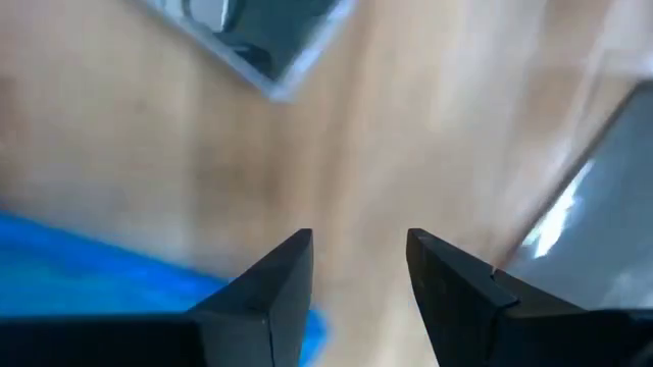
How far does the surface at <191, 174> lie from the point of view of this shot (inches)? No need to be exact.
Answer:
Close to 4 in.
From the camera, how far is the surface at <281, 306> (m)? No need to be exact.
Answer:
Close to 0.07 m.
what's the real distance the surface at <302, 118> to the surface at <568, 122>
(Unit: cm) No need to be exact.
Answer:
Estimated: 14 cm.
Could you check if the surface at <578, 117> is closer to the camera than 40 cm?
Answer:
Yep.
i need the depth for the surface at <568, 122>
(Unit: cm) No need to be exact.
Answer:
I'd estimate 16 cm.
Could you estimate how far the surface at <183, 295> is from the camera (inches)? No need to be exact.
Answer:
The camera is 5 in from the surface at <183, 295>.
